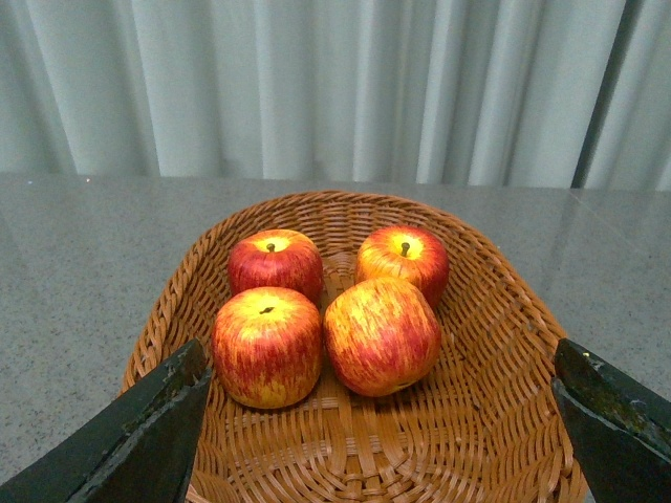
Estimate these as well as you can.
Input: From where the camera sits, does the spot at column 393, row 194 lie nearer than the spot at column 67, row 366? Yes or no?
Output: no
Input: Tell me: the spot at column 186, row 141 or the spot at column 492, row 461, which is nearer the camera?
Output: The spot at column 492, row 461 is the nearer one.
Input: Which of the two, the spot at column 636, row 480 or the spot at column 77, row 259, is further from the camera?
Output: The spot at column 77, row 259, I'd say.
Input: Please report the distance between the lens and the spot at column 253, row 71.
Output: It's 0.580m away.
